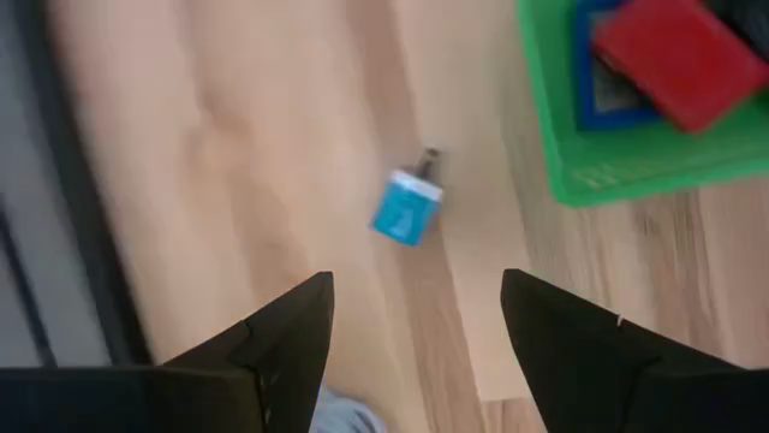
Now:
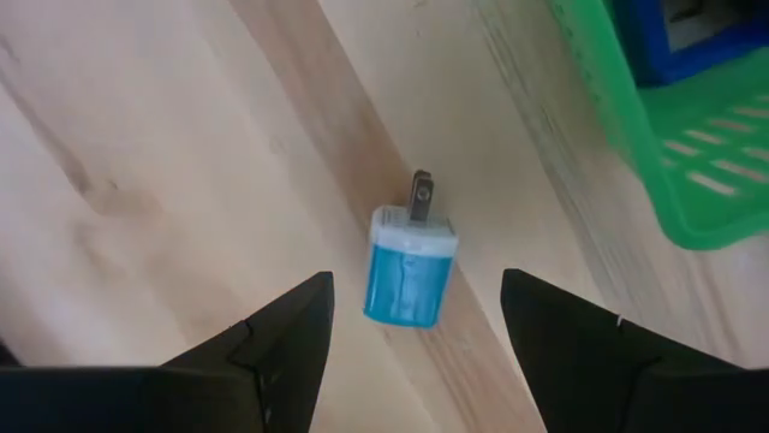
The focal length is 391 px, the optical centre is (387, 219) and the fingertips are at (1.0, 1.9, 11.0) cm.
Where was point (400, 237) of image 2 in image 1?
[407, 178]
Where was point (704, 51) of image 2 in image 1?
[615, 116]
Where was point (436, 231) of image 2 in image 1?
[431, 184]
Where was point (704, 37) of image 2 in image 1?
[618, 109]
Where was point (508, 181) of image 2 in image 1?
[487, 170]
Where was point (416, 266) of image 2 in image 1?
[412, 202]
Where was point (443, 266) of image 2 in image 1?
[429, 205]
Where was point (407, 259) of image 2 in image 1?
[408, 194]
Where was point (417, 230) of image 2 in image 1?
[419, 179]
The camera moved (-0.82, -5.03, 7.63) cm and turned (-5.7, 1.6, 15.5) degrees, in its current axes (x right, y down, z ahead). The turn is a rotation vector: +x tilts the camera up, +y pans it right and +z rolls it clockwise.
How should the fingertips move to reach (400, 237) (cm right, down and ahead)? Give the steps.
Same point in image 1: (407, 178)
Lens distortion: small
With the camera's turn undone = (407, 178) rotated by (5.7, -1.6, -15.5) degrees = (379, 136)
Parallax in y = 136 - 237 = -101 px
Pixels from centre = 136 - 219 = -83 px
Depth = (focal length * move down - pixels from centre * move ahead) / parallax = (391 * (-5.03) - (-83) * 7.63) / (-101) = (-1966.73 - (-633.29)) / (-101) = -1333.44 / (-101) = 13.2 cm
Right of the camera = (x - centre x) * depth / focal length = (400 - 387) * 13.2 / 391 = 0.4 cm
Down from the camera = (y - centre y) * depth / focal length = (237 - 219) * 13.2 / 391 = 0.6 cm
Offset = (right, down, depth) - fingertips = (0.4, 0.6, 13.2) - (1.0, 1.9, 11.0) = (-0.6, -1.3, 2.2) cm
Between the fingers? no
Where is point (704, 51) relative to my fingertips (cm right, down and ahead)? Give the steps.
Same point in image 1: (615, 116)
Lens distortion: small
With the camera's turn undone = (615, 116) rotated by (5.7, -1.6, -15.5) degrees = (568, 17)
Parallax in x = 568 - 704 = -136 px
Pixels from centre = 568 - 387 = 181 px
Depth = (focal length * move right - pixels from centre * move ahead) / parallax = (391 * (-0.82) - 181 * 7.63) / (-136) = (-320.62 - 1381.03) / (-136) = -1701.65 / (-136) = 12.5 cm
Right of the camera ≈ 10.3 cm
Down from the camera ≈ -5.5 cm
Offset = (right, down, depth) - fingertips = (10.3, -5.5, 12.5) - (1.0, 1.9, 11.0) = (9.3, -7.4, 1.5) cm
Between the fingers? no
